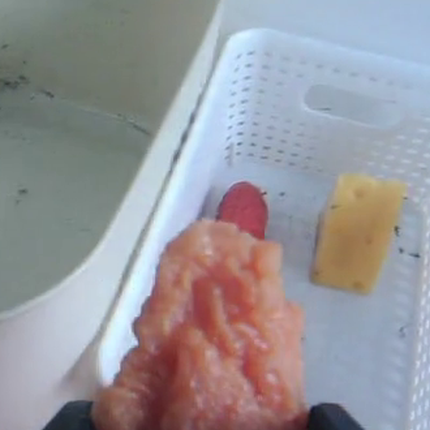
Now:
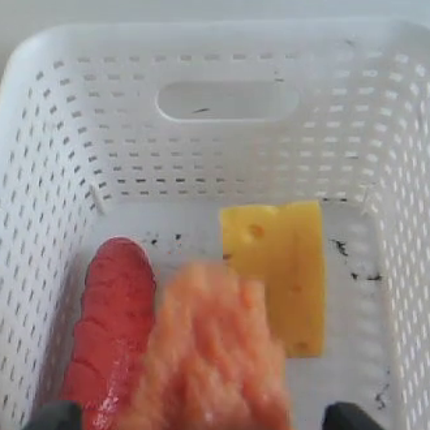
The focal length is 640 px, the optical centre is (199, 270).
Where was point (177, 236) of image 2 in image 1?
[282, 193]
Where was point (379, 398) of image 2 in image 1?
[402, 329]
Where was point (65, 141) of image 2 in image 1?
[231, 106]
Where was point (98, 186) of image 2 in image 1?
[236, 144]
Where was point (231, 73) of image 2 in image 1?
[362, 89]
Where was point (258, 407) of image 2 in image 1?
moved
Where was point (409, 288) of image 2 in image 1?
out of view
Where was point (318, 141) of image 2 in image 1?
[402, 150]
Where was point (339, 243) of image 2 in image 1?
[396, 226]
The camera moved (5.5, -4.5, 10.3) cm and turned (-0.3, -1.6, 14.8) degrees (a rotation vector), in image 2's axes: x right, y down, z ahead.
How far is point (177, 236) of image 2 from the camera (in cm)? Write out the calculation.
Same point in image 1: (282, 193)
Lens distortion: small
Corrected for the turn = (282, 193) rotated by (0.3, 1.6, -14.8) degrees = (277, 168)
Disparity in x = 277 − 177 = 100 px
Pixels from centre = 277 − 199 = 78 px
Depth = (focal length × move right − pixels from centre × move ahead) ÷ disparity = (640 × 5.5 − 78 × 10.3) ÷ 100 = (3520 − 803.4) ÷ 100 = 2716.6 ÷ 100 = 27.2 cm
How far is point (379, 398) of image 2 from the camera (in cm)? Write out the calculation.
Same point in image 1: (402, 329)
Lens distortion: small
Corrected for the turn = (402, 329) rotated by (0.3, 1.6, -14.8) degrees = (430, 270)
Disparity in y = 270 − 398 = -128 px
Pixels from centre = 270 − 270 = 0 px
Depth = (focal length × move down − pixels from centre × move ahead) ÷ disparity = (640 × (-4.5) − 0 × 10.3) ÷ (-128) = (-2880 − 0) ÷ (-128) = -2880 ÷ (-128) = 22.5 cm
